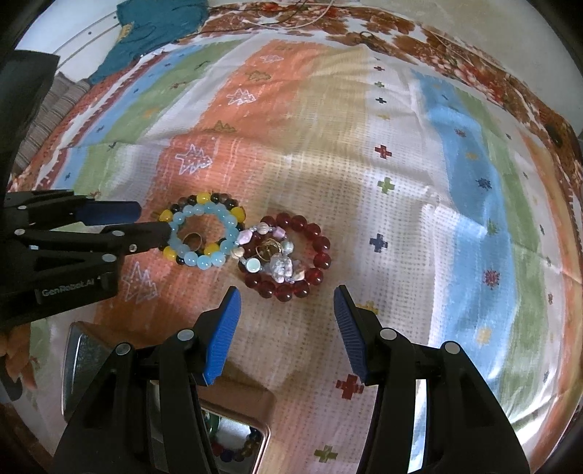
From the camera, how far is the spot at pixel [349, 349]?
9 cm
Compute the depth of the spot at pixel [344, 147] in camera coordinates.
21 cm
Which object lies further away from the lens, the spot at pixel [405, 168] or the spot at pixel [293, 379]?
the spot at pixel [405, 168]
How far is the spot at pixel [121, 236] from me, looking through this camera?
9 cm
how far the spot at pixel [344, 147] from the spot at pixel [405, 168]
7 cm
